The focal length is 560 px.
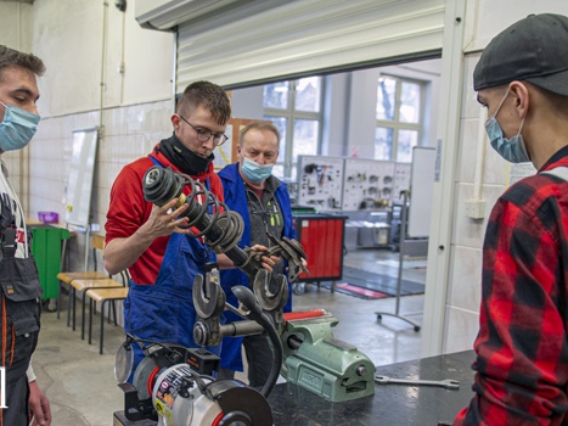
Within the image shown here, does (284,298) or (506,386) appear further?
(284,298)

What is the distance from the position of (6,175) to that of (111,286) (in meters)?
3.12

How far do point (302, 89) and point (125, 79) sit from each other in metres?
4.79

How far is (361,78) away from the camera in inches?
372

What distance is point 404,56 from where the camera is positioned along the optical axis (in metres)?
2.56

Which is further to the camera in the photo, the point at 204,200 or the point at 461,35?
the point at 461,35

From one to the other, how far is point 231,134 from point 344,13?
153 centimetres

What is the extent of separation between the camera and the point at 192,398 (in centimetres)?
110

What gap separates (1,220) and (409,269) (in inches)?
288

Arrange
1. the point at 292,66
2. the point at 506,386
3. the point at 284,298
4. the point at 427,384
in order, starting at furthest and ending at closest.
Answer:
the point at 292,66 → the point at 427,384 → the point at 284,298 → the point at 506,386

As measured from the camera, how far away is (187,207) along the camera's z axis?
4.48 feet

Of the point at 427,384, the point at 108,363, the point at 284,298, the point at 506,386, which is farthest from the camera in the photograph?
the point at 108,363

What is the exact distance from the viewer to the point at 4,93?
143cm

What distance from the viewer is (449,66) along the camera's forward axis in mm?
2322

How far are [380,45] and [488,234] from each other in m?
1.95

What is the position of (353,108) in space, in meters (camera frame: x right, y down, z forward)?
(1.15, -1.74, 9.47)

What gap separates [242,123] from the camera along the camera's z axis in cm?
421

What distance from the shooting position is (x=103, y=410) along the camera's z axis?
3210mm

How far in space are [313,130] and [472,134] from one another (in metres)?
7.28

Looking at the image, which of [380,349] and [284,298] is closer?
[284,298]

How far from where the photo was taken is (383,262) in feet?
29.1

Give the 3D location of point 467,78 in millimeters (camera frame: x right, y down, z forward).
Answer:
(733, -538, 2289)

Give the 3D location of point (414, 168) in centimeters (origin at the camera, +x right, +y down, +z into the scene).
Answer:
(111, -38, 485)
